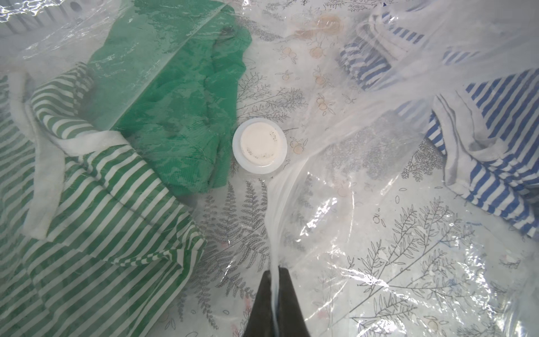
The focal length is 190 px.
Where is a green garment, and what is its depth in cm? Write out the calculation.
Location: (167, 66)
Opposite edges: (95, 81), (235, 105)
Span in pixels = √((235 − 95)² + (105 − 81)²) = 142 px
True span ≈ 14.2 cm
Distance from the camera = focal length × true span ÷ span in pixels = 190 × 14.2 ÷ 142 = 19.0 cm
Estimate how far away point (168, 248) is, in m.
0.149
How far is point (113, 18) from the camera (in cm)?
25.4
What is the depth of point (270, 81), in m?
0.223
